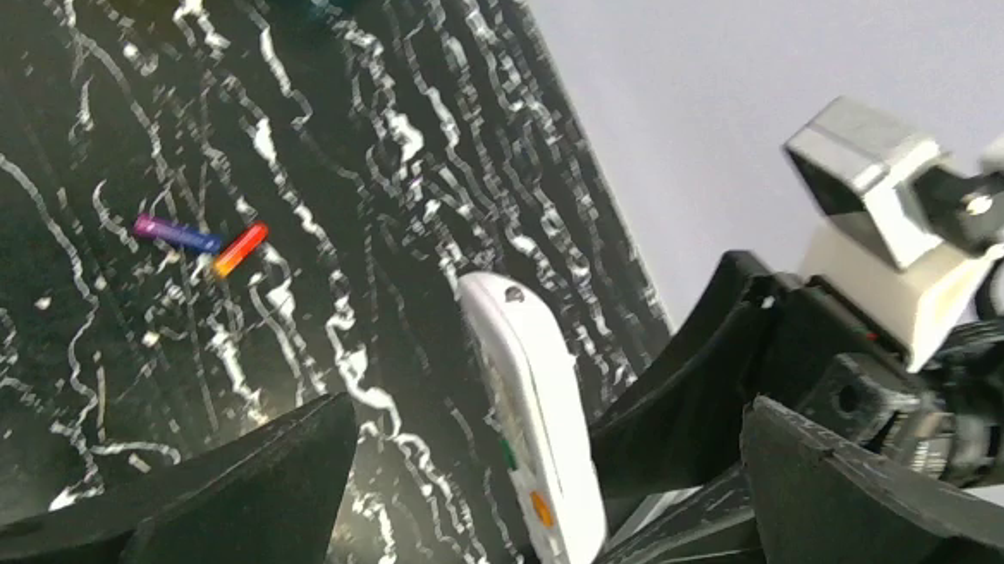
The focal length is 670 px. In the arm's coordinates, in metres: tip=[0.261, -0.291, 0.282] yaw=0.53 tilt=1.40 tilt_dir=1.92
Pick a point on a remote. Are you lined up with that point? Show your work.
Remote: at (535, 422)
Where the gripper would land if lowered straight down: (130, 531)
Offset right in the image ≈ 0.016 m
Offset up in the image ≈ 0.004 m
Image right, in the arm's axes = (cos(yaw), sin(yaw)) = (cos(0.53), sin(0.53)) = (0.863, 0.506)
Image up, in the arm's axes = (-sin(yaw), cos(yaw)) = (-0.506, 0.863)
Move = offset right * image right + offset up * image up = 0.016 * (0.863, 0.506) + 0.004 * (-0.506, 0.863) = (0.012, 0.012) m
Goal = tip + move = (0.261, -0.291) + (0.012, 0.012) = (0.273, -0.279) m
Length of the move = sqrt(0.012^2 + 0.012^2) = 0.017 m
Lined up (within 0.02 m)? 0.017 < 0.02, so yes
